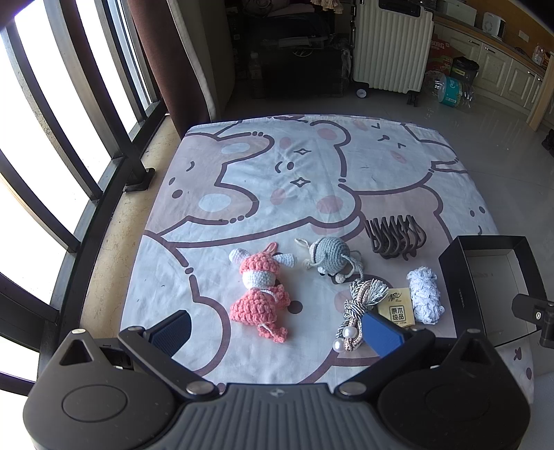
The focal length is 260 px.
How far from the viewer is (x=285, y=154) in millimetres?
476

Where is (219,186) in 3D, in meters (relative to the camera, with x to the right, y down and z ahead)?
(-0.093, -0.128, 0.436)

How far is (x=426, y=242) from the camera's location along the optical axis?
368 mm

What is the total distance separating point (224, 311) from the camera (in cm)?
32.2

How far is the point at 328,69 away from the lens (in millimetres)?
768

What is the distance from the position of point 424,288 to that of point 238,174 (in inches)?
13.89

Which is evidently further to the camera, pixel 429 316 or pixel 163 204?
pixel 163 204

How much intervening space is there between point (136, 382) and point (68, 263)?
0.430 metres

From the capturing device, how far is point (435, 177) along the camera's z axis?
43.1cm

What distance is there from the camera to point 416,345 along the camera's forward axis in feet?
0.262

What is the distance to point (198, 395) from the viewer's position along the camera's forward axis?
0.061 m

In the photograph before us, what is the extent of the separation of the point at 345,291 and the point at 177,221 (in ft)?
0.906

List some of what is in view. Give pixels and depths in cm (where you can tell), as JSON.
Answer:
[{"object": "open black box", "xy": [460, 287]}, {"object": "cartoon cloth", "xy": [242, 172], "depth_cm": 45.2}, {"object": "tissue pack", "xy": [396, 307]}, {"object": "curtain", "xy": [162, 58]}, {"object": "grey crochet toy", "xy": [330, 257], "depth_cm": 33.7}, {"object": "pink crochet doll", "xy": [260, 294]}]

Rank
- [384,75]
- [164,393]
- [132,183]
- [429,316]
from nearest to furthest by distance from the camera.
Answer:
[164,393], [429,316], [132,183], [384,75]

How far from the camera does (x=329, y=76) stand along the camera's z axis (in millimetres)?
790

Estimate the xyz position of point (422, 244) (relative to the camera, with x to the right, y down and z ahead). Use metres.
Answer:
(0.232, -0.025, 0.365)

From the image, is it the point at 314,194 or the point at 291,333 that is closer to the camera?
the point at 291,333

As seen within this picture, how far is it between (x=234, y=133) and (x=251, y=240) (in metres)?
0.284
